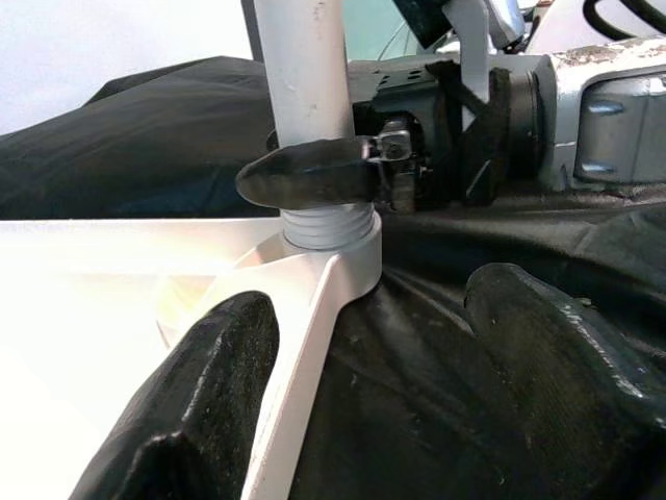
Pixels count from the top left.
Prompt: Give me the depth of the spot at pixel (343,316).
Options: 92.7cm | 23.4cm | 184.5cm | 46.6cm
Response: 23.4cm

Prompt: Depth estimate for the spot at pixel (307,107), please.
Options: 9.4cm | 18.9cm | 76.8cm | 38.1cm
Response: 18.9cm

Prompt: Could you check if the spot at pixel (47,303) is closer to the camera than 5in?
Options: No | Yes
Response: No

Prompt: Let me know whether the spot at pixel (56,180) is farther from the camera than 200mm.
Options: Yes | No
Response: Yes

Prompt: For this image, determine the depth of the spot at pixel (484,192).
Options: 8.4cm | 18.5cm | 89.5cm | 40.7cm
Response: 18.5cm

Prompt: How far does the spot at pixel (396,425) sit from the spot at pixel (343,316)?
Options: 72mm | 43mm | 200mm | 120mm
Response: 72mm

